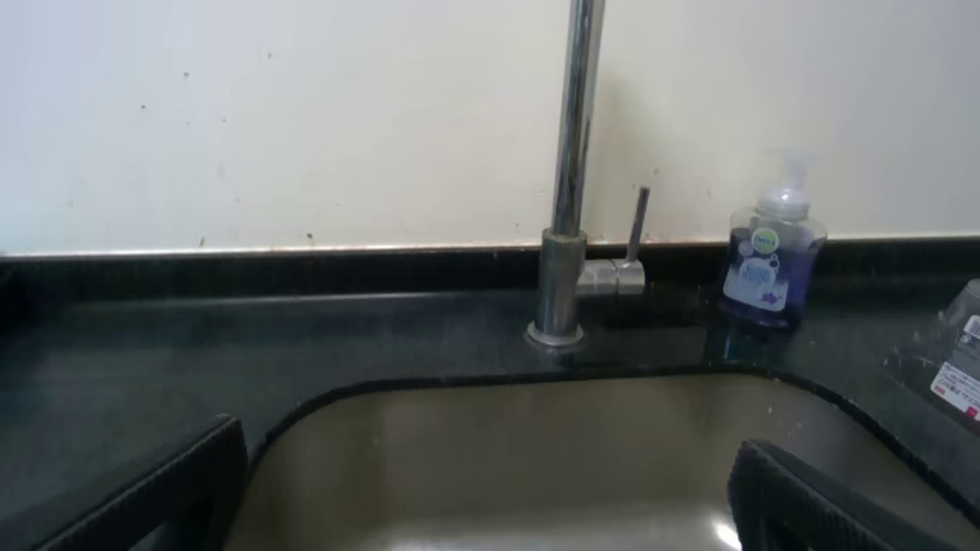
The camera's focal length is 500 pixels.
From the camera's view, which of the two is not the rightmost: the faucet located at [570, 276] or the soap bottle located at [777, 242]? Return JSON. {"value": "the faucet"}
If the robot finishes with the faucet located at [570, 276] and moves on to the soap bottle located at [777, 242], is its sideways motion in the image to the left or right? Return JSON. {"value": "right"}
